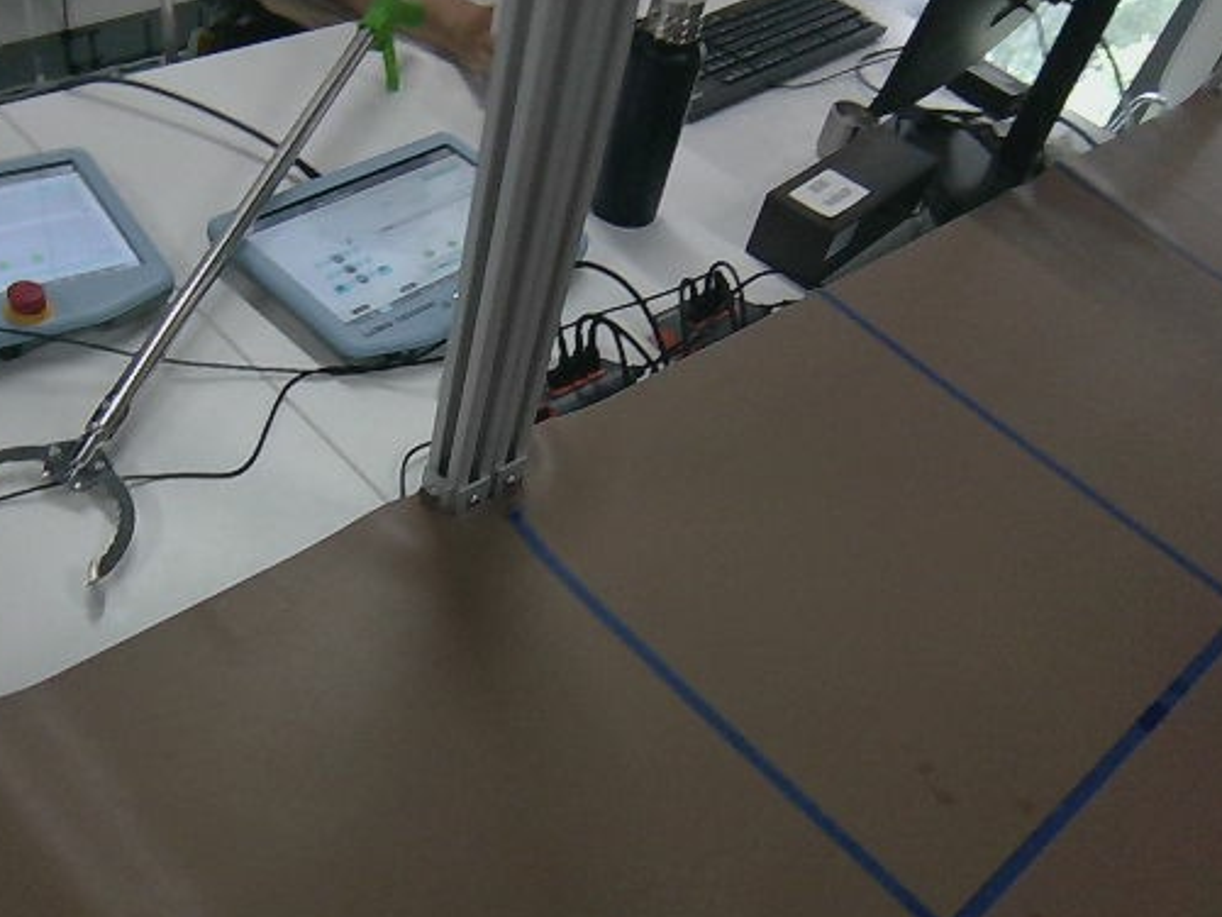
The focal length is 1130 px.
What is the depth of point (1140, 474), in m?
0.87
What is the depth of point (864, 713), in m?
0.69
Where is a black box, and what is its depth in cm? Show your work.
Location: (820, 218)
Endpoints: (812, 166), (869, 242)
Span in the image = sqrt((869 - 812)^2 + (242 - 166)^2) = 95 px
Physical span ≈ 9.6 cm
Depth = focal length * physical span / span in the image = 1130 * 9.6 / 95 = 114.2 cm
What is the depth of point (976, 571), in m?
0.78
